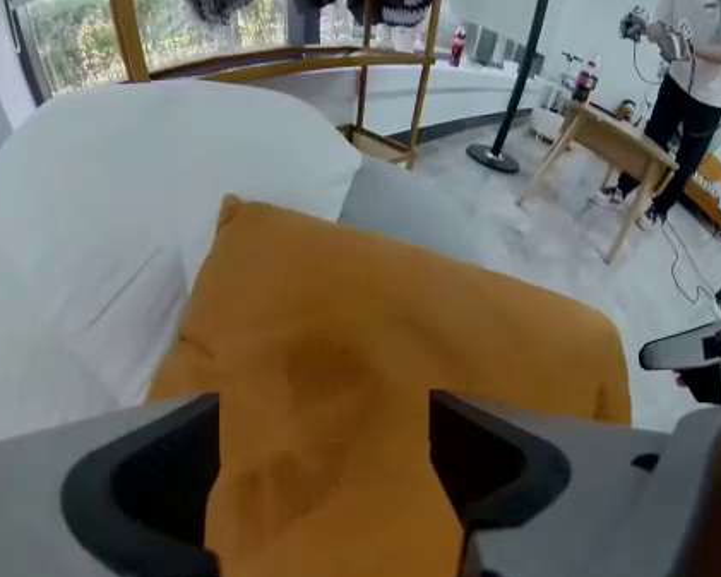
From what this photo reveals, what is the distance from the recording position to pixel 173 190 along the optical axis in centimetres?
19.8

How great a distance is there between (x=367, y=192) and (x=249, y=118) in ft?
0.565

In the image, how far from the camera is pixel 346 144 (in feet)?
1.045

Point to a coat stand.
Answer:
[538, 12]

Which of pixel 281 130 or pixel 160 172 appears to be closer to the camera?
pixel 160 172

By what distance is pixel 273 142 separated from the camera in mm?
251

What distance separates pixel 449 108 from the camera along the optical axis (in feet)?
3.802

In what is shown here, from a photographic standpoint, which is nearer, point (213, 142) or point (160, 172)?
point (160, 172)

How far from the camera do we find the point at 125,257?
0.180 metres

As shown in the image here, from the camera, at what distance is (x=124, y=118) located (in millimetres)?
159

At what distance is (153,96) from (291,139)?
0.167 metres

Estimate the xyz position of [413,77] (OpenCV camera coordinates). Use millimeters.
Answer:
(238, -839, 847)

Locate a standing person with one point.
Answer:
(694, 19)

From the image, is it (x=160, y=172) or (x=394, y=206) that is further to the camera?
(x=394, y=206)

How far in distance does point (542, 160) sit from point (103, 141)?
193.4 centimetres

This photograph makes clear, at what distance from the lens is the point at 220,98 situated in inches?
8.79

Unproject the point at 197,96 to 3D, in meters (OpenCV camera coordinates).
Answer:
(-0.178, -0.218, 0.209)

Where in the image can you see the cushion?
[415, 350]

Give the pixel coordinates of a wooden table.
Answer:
(603, 144)

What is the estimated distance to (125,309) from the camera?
0.607ft

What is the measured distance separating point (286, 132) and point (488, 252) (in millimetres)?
700
